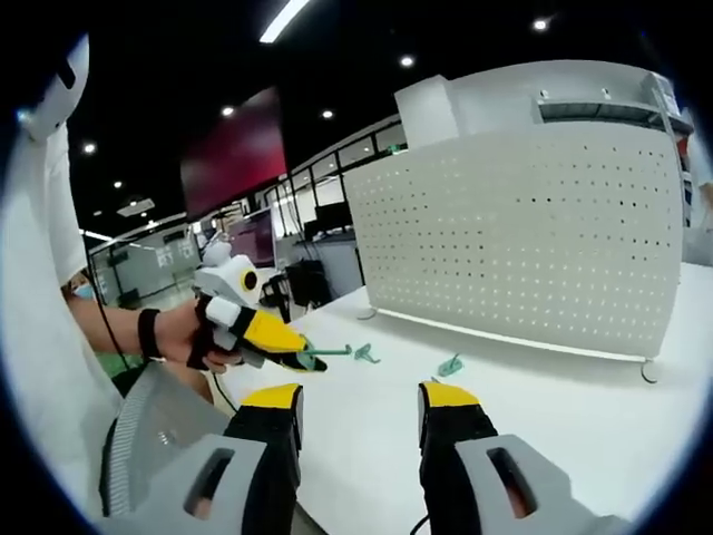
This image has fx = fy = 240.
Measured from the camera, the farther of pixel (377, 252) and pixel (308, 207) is pixel (308, 207).
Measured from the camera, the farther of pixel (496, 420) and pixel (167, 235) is pixel (167, 235).
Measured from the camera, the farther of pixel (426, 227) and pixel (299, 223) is pixel (299, 223).
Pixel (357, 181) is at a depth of 0.526 m.
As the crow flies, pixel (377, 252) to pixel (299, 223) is 5.497 m.
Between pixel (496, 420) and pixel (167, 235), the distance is 5.899 m.
